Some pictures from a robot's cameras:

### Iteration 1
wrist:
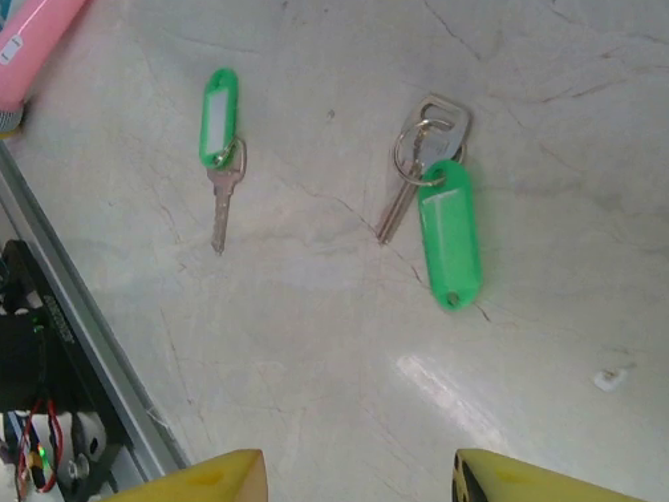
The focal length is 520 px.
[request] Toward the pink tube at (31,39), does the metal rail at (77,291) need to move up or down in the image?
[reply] Up.
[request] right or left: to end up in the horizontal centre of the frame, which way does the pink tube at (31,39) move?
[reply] Right.

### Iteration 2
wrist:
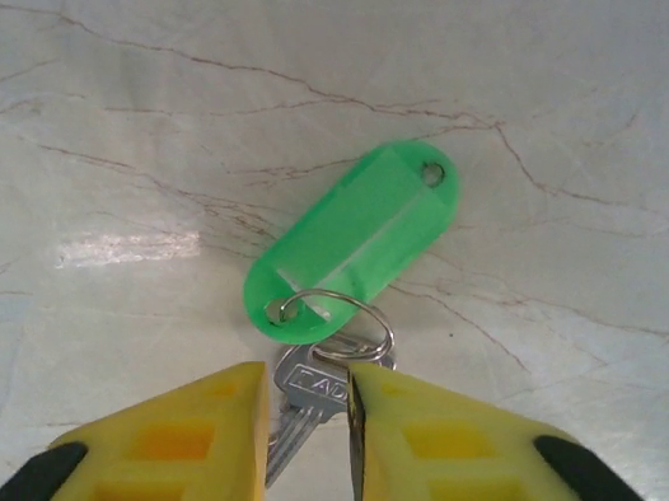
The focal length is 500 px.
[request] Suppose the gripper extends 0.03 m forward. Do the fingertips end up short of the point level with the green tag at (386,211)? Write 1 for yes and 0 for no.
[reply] 0
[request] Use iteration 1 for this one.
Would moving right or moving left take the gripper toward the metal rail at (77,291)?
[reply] Left.
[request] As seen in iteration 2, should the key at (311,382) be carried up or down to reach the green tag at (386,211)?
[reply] Up.
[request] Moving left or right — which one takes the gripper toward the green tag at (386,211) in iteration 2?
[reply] Right.
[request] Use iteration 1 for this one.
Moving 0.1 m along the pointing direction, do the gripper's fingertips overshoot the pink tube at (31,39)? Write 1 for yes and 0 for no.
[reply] 0
